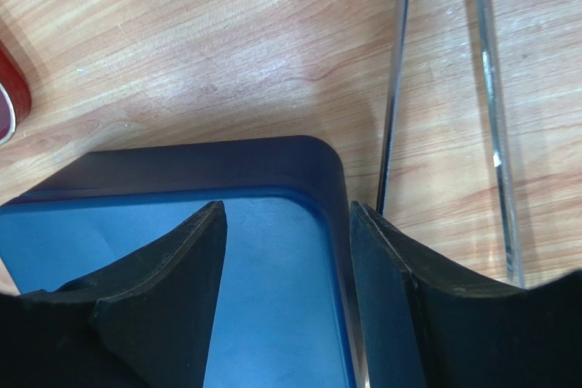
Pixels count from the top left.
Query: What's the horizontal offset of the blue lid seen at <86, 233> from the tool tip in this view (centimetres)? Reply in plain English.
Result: Around 10.0cm to the left.
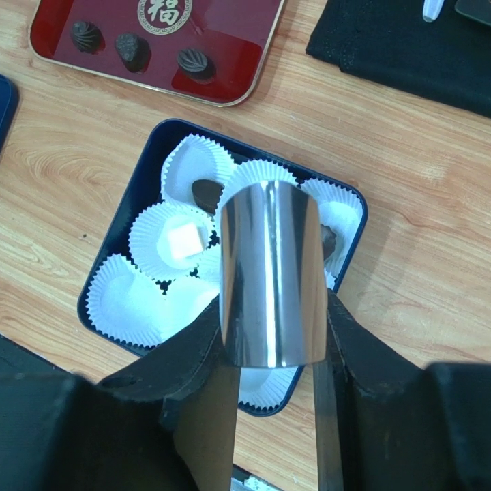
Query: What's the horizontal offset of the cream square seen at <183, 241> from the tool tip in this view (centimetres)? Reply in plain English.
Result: Around 7.8cm to the left.
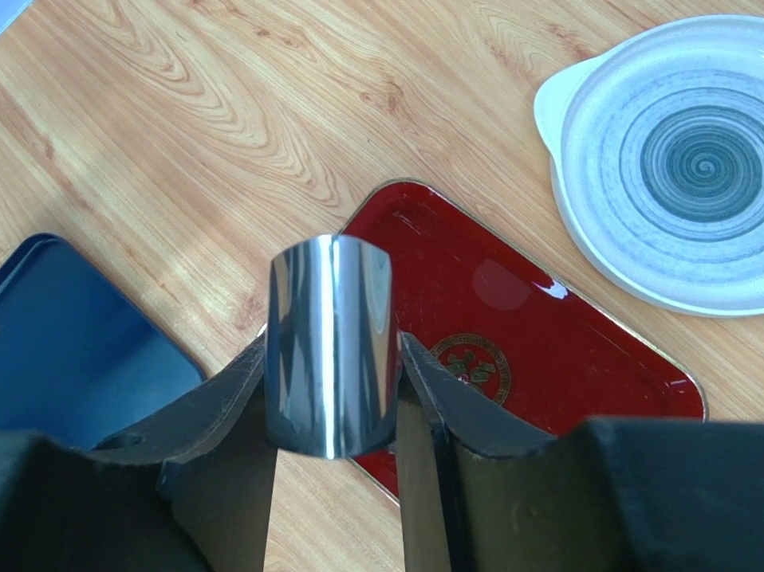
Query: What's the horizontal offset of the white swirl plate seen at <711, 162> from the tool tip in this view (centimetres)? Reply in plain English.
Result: Around 23.5cm to the right.
